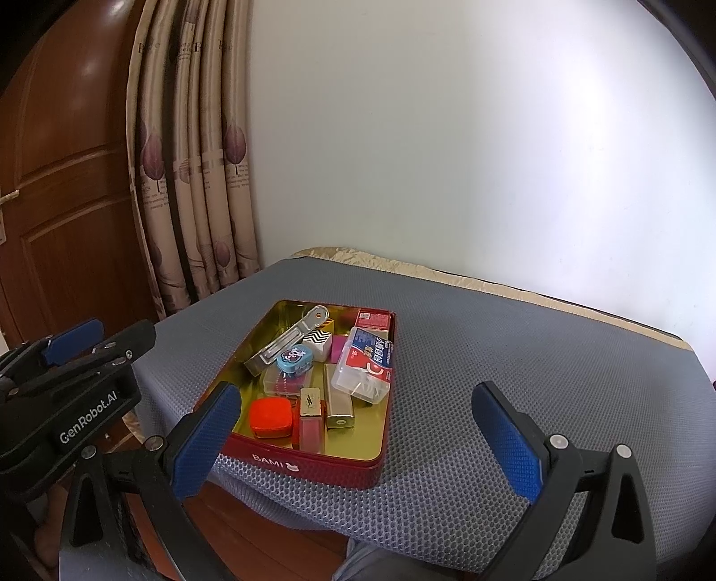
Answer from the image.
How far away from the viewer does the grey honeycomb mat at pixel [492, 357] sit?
~0.357 m
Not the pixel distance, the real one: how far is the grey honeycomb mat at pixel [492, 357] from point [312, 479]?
~0.288 m
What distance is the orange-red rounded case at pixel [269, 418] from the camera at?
~0.256 m
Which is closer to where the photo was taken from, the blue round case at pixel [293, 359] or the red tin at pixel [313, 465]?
the red tin
